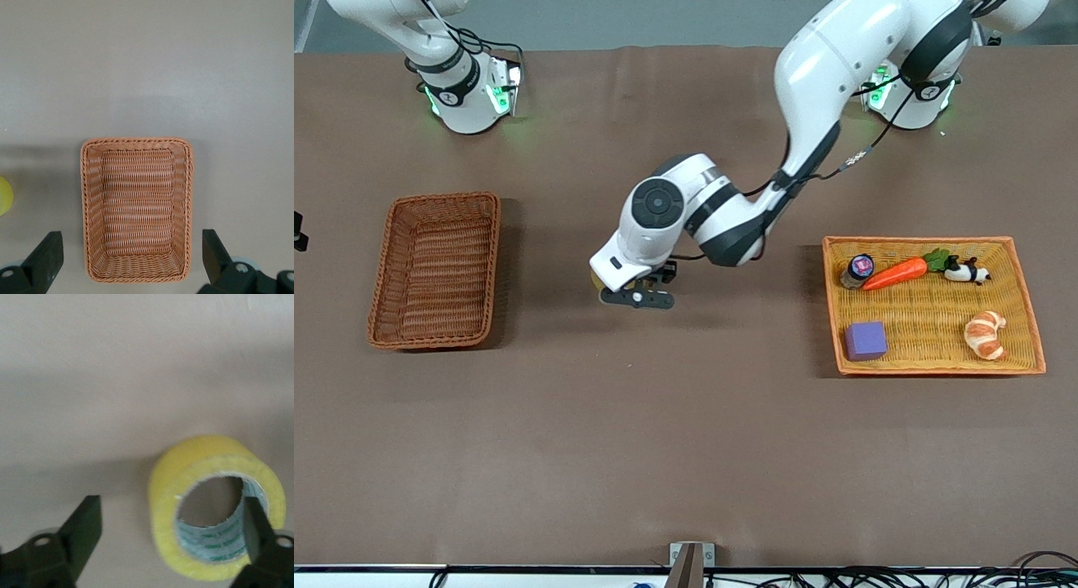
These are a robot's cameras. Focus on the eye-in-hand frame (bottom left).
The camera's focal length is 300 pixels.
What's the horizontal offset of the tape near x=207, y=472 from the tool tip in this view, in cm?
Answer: It's 2.2 centimetres right.
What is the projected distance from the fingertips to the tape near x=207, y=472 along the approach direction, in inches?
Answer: Approximately 1.9 inches.
